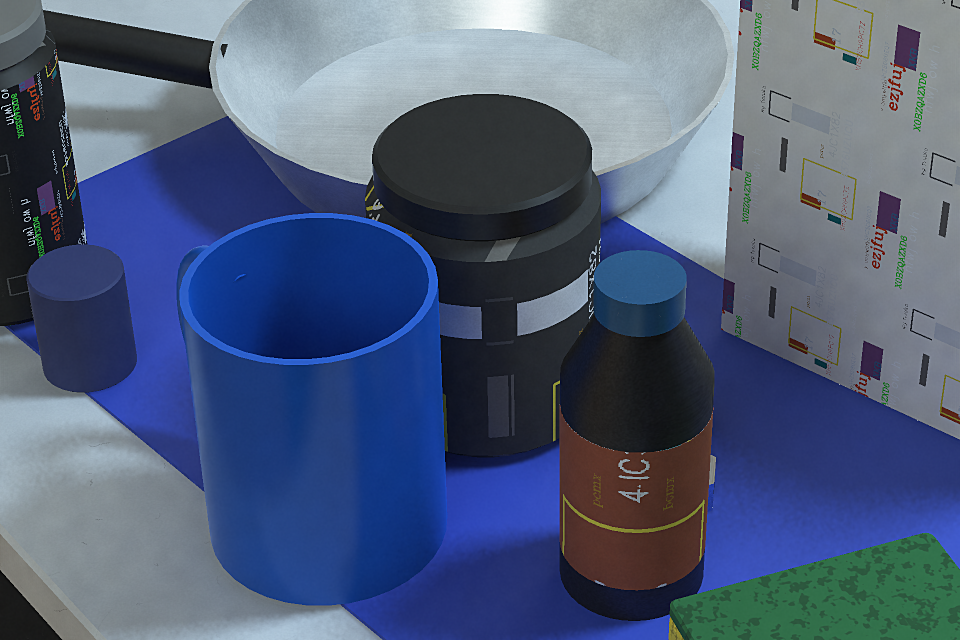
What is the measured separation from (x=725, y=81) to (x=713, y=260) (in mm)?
86

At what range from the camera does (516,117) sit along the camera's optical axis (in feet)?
2.619

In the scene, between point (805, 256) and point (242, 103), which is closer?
point (805, 256)

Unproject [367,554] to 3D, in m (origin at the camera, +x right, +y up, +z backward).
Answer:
(-0.039, -0.082, -0.749)

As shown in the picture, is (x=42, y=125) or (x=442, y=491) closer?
(x=442, y=491)

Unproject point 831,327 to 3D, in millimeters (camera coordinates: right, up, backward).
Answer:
(138, -3, -840)

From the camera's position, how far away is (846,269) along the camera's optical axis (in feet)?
2.689

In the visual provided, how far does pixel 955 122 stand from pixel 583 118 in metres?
0.285

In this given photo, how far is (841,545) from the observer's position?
0.778m

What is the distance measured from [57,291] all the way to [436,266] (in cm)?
16.5

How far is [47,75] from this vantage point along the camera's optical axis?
2.768 feet

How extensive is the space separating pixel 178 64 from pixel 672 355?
14.87 inches

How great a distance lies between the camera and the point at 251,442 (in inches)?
28.33

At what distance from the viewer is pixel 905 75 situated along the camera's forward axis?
757 mm

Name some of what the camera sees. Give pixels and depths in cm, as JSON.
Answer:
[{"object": "cylinder", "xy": [82, 318], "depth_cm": 83.6}, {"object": "jar", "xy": [496, 254], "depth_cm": 76.0}]

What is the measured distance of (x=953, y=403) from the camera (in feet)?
2.678

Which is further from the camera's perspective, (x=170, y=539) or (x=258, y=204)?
(x=258, y=204)

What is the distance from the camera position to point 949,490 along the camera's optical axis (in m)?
0.801
